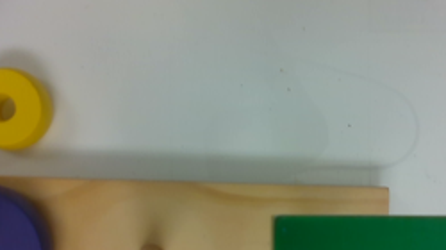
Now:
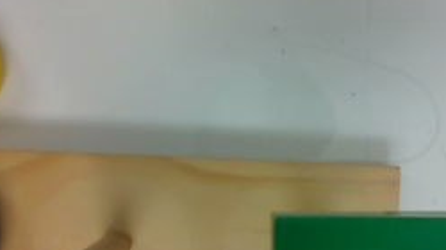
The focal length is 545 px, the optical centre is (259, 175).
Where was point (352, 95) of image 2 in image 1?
[347, 126]
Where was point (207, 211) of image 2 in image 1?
[226, 227]
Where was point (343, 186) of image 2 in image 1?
[340, 205]
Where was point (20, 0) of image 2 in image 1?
[67, 50]
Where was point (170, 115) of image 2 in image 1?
[193, 145]
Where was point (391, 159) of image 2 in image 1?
[382, 181]
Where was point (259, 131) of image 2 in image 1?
[269, 158]
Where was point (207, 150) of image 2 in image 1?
[225, 175]
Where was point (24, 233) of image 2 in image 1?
[74, 246]
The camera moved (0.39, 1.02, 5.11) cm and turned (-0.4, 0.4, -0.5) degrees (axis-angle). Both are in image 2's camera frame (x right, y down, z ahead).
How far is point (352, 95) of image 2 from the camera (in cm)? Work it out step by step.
Match in image 1: (347, 126)
Lens distortion: small
With the camera's turn undone = (347, 126) rotated by (0.4, -0.4, 0.5) degrees = (344, 123)
Shift in y = 123 - 95 = 28 px
Pixels from centre = 123 - 175 = -52 px
Depth = (focal length · move down - pixels from centre · move ahead) / shift = (545 · 1.02 - (-52) · 5.11) / 28 = (555.9 - (-265.72)) / 28 = 821.62 / 28 = 29.3 cm
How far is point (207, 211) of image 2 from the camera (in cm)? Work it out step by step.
Match in image 1: (226, 227)
Lens distortion: small
With the camera's turn undone = (226, 227) rotated by (0.4, -0.4, 0.5) degrees = (222, 223)
Shift in x = 222 - 207 = 15 px
Pixels from centre = 222 - 259 = -37 px
Depth = (focal length · move right - pixels from centre · move ahead) / shift = (545 · 0.39 - (-37) · 5.11) / 15 = (212.55 - (-189.07)) / 15 = 401.62 / 15 = 26.8 cm
